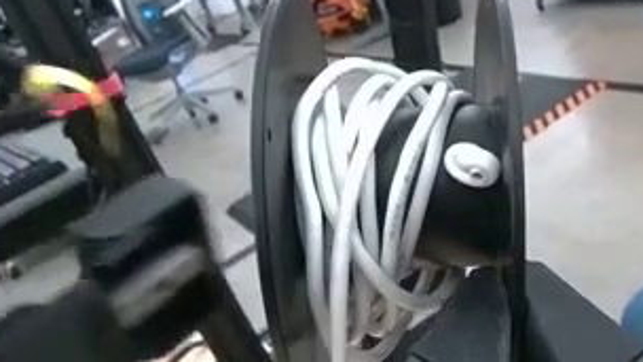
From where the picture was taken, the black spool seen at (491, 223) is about 112 mm away.
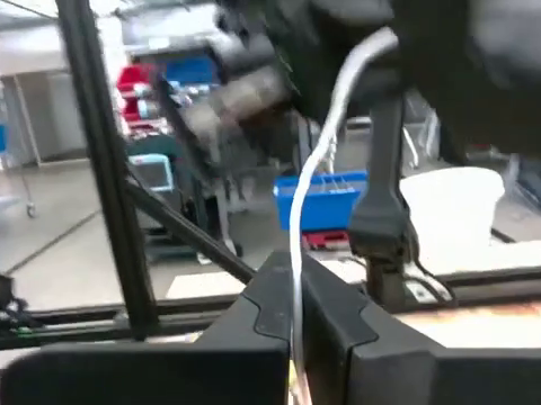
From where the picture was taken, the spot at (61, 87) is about 4964 mm away.
